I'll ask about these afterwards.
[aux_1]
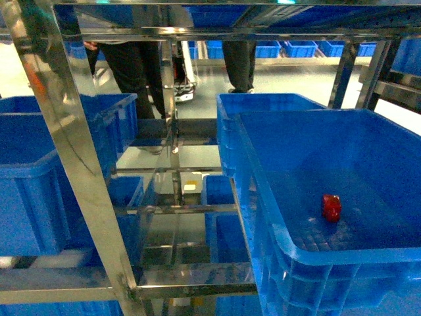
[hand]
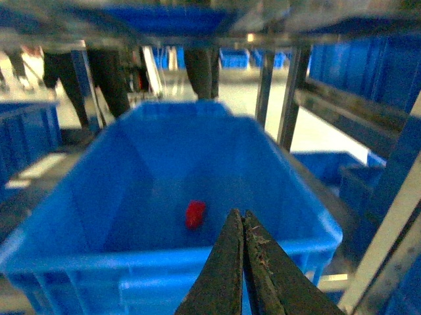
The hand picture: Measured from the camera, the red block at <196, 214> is 0.52 m away.
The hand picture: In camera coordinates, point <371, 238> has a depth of 0.39 m.
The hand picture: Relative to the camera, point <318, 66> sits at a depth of 0.93 m.
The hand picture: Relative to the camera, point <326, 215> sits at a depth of 0.29 m.
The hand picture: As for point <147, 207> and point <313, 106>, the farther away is point <313, 106>.
